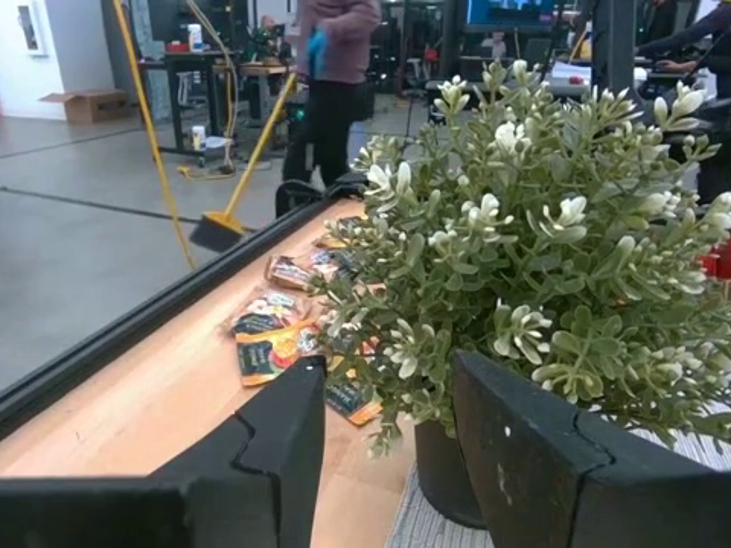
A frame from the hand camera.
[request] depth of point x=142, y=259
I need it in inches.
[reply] 97.0 inches
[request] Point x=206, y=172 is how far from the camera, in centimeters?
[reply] 382.3 centimeters
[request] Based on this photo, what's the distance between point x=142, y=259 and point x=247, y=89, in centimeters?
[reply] 206.5 centimeters
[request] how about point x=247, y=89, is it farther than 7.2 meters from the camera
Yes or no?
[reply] no
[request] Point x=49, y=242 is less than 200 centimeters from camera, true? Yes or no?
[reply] no
